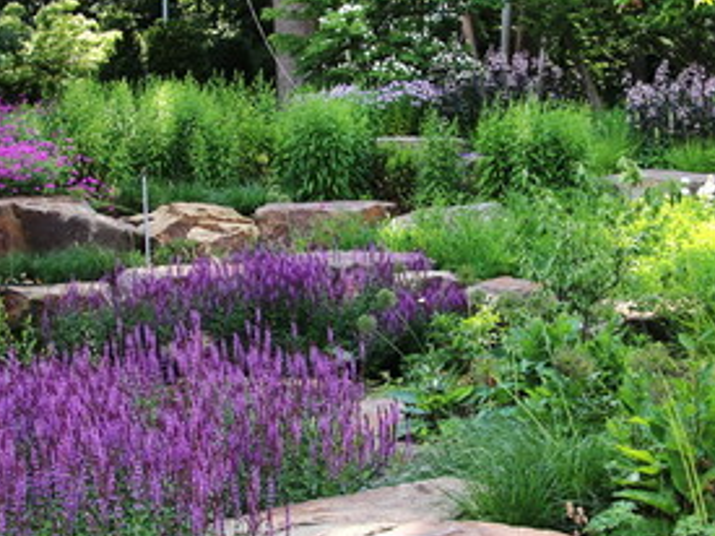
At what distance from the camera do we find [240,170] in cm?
1371

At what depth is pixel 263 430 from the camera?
4.43 m

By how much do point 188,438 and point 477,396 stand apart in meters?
1.59

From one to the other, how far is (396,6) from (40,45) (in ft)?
21.2

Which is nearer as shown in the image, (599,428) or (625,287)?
(599,428)

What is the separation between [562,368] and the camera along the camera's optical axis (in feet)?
15.2

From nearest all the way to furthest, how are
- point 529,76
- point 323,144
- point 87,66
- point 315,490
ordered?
point 315,490 < point 323,144 < point 529,76 < point 87,66

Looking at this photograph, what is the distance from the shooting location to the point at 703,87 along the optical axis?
549 inches

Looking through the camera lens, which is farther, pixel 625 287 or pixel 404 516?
pixel 625 287

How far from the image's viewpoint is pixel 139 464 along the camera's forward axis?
11.6 feet

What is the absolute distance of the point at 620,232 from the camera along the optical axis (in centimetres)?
647

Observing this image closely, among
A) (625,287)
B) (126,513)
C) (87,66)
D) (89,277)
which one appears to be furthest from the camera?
(87,66)

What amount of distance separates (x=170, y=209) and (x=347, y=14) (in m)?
6.64

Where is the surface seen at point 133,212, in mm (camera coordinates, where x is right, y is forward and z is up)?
(-2080, 12736, 524)

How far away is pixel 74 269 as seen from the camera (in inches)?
374

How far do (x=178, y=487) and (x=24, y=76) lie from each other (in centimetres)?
1808

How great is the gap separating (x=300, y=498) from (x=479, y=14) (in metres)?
15.3

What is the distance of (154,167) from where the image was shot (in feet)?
44.4

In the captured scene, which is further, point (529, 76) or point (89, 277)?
point (529, 76)

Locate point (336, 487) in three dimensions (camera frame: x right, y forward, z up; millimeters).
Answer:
(-66, 4396, -690)

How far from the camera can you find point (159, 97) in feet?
46.0

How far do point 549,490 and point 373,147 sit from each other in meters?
8.79

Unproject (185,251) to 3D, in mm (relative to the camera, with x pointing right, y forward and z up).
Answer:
(-1229, 9826, 125)
